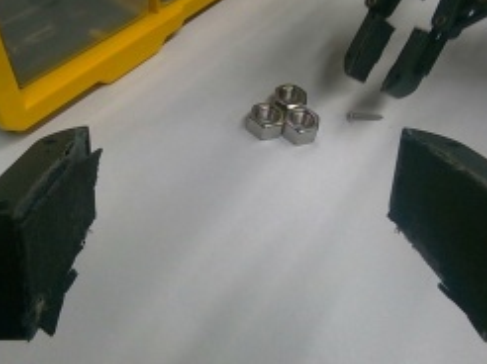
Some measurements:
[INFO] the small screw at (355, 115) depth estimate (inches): 11.1
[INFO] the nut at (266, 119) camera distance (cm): 26.2
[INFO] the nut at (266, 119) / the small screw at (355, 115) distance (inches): 2.5
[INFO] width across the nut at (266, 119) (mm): 22
